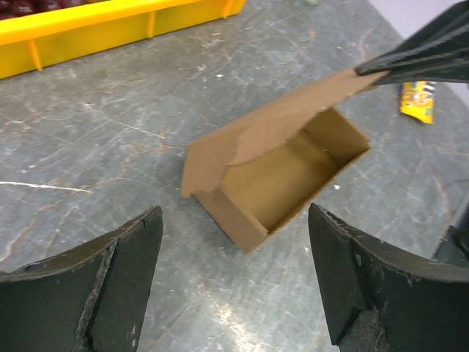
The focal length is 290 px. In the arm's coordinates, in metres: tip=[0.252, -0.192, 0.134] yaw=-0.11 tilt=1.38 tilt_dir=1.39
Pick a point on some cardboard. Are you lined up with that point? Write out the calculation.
Cardboard: pixel (253, 172)
Spot straight below the gripper: (188, 263)
Offset right in the image ≈ 0.062 m
Offset up in the image ≈ 0.100 m
Image right, in the arm's axes = (cos(yaw), sin(yaw)) = (cos(-0.11), sin(-0.11)) = (0.994, -0.110)
Image up, in the arm's axes = (-sin(yaw), cos(yaw)) = (0.110, 0.994)
Move = offset right × image right + offset up × image up = 0.062 × (0.994, -0.110) + 0.100 × (0.110, 0.994) = (0.073, 0.093) m
New position = tip + move = (0.252, -0.192) + (0.073, 0.093) = (0.325, -0.099) m
Length of the move = √(0.073² + 0.093²) = 0.118 m
Lined up (within 0.02 m)? 0.118 ≥ 0.02, so no
